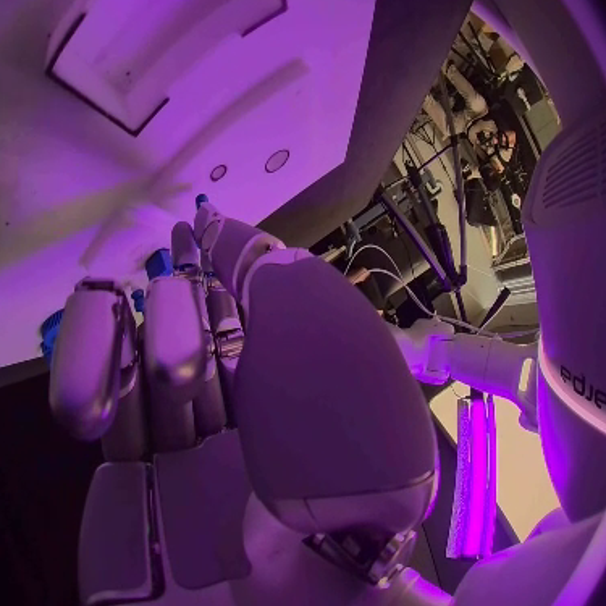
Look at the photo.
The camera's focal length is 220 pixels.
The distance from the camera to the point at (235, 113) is 9.4 cm.
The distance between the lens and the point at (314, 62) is 9.5 cm.
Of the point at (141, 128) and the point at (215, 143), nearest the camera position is the point at (141, 128).
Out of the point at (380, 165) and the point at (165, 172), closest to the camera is the point at (165, 172).
